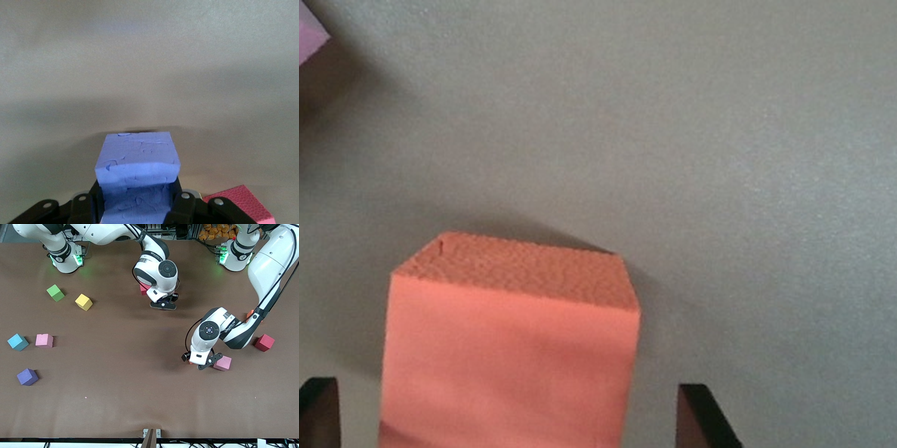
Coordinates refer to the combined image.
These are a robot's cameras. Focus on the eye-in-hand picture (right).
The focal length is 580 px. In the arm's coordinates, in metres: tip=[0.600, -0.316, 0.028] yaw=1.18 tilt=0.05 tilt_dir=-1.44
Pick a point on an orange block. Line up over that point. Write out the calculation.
Orange block: at (502, 404)
Going straight down, the gripper lands at: (508, 411)
Gap right in the image ≈ 0.002 m
Gap up in the image ≈ 0.016 m
Image right, in the arm's axes = (cos(yaw), sin(yaw)) = (cos(1.18), sin(1.18)) = (0.381, 0.925)
Image up, in the arm's axes = (-sin(yaw), cos(yaw)) = (-0.925, 0.381)
Move = gap right × image right + gap up × image up = 0.002 × (0.381, 0.925) + 0.016 × (-0.925, 0.381) = (-0.014, 0.008) m
Goal = tip + move = (0.600, -0.316) + (-0.014, 0.008) = (0.586, -0.308) m
Length of the move = √((-0.014)² + 0.008²) = 0.016 m
Lined up to begin with (within 0.02 m)? 0.016 < 0.02, so yes
